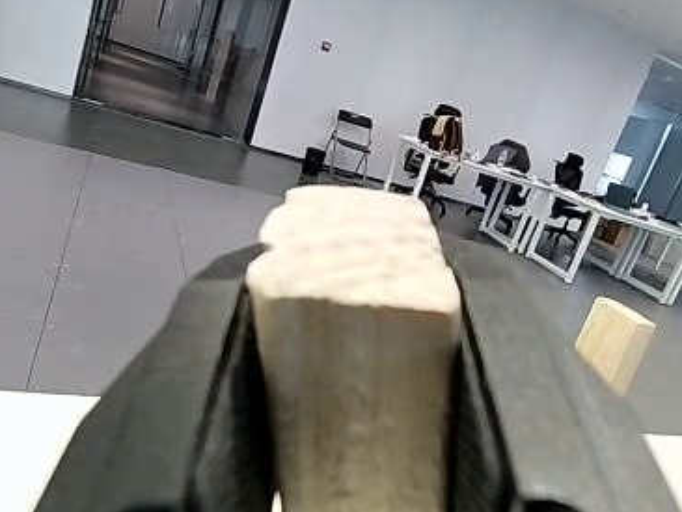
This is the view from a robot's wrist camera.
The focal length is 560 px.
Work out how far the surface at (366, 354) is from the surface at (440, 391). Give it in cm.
about 1.0 centimetres
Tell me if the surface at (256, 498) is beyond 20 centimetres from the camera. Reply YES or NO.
NO
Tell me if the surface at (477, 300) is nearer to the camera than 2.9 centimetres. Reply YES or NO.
NO
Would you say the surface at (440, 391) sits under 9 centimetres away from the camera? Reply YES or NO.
YES
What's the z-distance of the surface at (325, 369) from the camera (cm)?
about 6.8 centimetres
